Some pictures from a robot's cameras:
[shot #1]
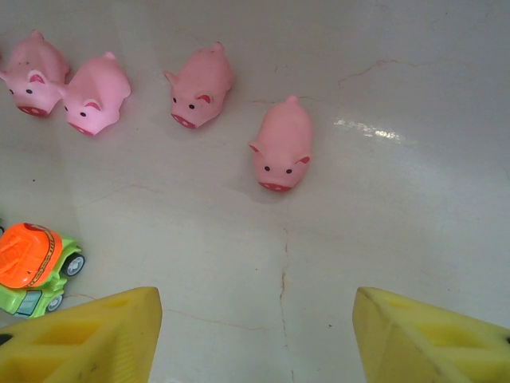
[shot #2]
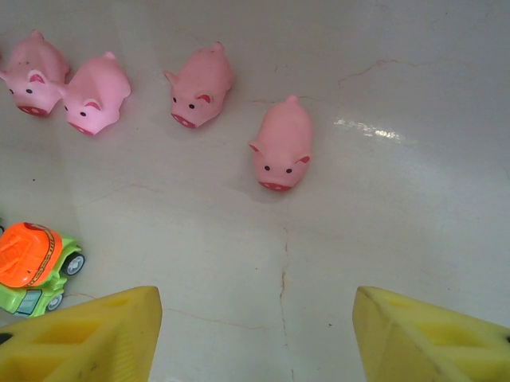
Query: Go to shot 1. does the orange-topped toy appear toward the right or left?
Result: left
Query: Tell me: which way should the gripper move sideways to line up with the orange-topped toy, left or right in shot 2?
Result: left
